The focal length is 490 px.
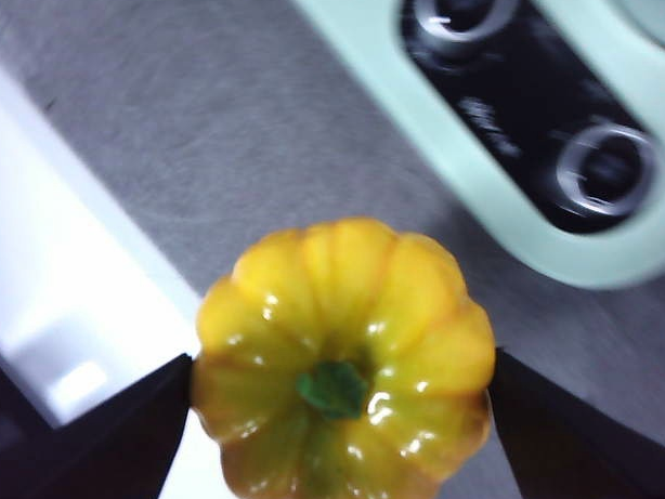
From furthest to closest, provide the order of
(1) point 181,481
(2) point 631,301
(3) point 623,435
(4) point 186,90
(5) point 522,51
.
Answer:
1. (1) point 181,481
2. (4) point 186,90
3. (2) point 631,301
4. (5) point 522,51
5. (3) point 623,435

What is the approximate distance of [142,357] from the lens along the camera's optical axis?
297 mm

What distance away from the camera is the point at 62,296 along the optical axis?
301 millimetres

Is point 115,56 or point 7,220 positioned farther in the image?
point 7,220

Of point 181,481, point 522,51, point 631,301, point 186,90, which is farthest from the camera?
point 181,481

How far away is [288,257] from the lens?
4.24 inches

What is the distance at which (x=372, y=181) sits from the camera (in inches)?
10.41

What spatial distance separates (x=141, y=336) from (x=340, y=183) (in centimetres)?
15.1

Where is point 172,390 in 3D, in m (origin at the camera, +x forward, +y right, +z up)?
(0.107, -0.035, -0.031)

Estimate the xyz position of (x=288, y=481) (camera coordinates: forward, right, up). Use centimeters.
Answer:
(9.9, -0.9, -4.7)

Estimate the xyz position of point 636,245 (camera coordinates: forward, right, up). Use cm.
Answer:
(19.7, 12.3, 0.2)

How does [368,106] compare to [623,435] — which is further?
[368,106]

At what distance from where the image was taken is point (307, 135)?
0.879ft

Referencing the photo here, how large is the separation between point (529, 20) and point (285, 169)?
13.8 centimetres

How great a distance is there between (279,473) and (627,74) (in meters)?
0.195

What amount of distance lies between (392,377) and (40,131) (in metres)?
0.286

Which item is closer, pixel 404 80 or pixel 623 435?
pixel 623 435

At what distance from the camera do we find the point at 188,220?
0.931 feet

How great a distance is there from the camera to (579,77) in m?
0.193

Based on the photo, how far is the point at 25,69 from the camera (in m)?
0.293

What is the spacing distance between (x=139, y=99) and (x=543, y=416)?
270mm

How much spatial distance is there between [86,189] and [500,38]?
0.240 m

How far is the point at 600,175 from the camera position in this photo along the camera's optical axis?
17.9 centimetres
